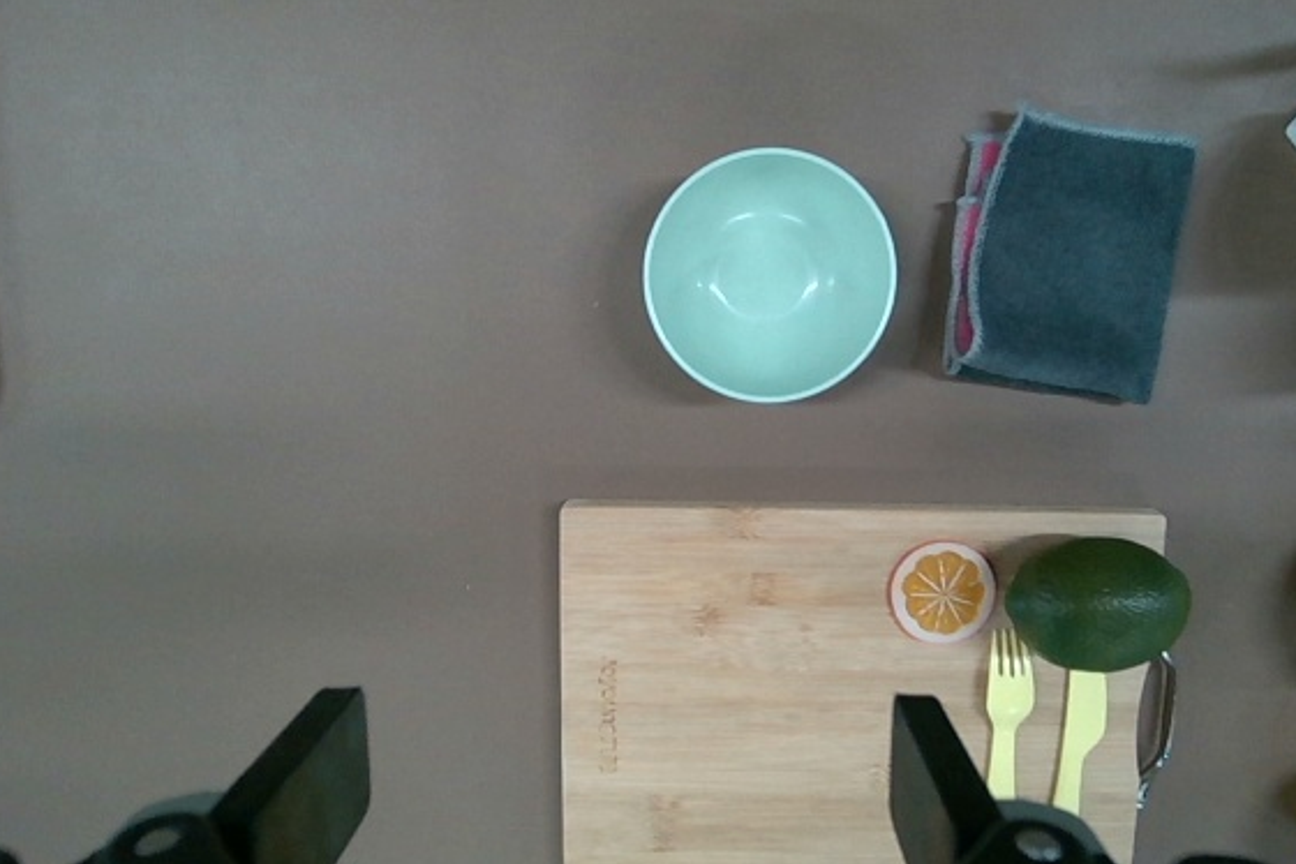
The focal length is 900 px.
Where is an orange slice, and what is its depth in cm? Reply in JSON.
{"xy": [939, 590], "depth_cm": 48.3}
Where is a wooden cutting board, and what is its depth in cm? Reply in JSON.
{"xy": [740, 659], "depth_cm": 49.3}
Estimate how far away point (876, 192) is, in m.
0.47
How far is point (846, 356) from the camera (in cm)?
43.3
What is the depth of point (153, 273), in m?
0.48
